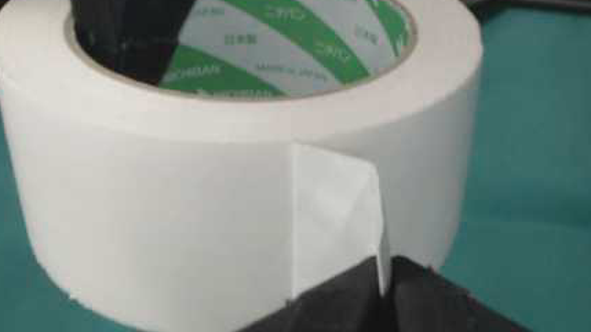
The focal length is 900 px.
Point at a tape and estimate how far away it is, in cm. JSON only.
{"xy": [188, 203], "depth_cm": 15.8}
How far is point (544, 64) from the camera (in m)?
0.59
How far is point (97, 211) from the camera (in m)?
0.17
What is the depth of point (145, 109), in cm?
15.6
